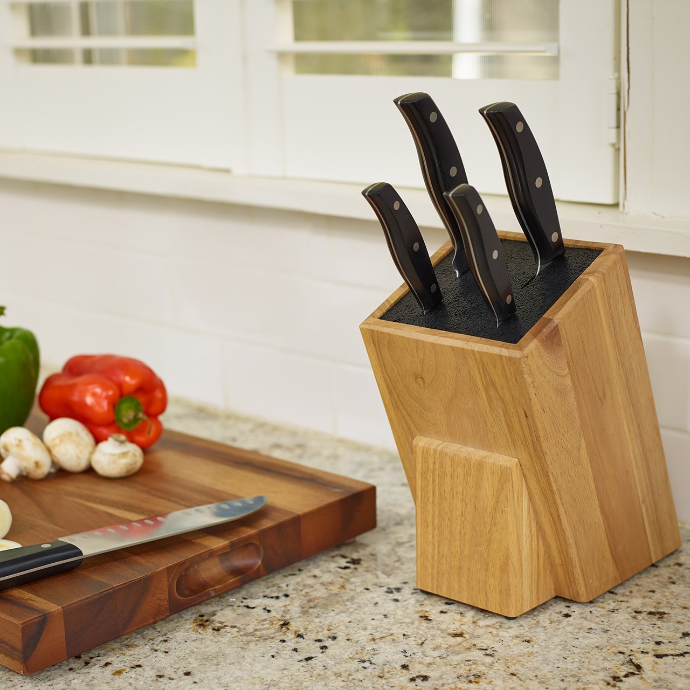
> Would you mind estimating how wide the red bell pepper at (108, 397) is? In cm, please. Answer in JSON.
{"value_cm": 9.8}
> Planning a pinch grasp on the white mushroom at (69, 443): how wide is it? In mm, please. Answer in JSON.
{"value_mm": 45}
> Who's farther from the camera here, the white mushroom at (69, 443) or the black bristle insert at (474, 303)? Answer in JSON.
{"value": "white mushroom"}
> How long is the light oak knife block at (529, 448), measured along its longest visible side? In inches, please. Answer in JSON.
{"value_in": 9.1}
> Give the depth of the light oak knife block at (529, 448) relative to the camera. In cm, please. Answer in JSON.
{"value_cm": 94.9}
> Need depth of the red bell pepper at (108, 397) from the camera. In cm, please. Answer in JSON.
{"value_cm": 125.1}
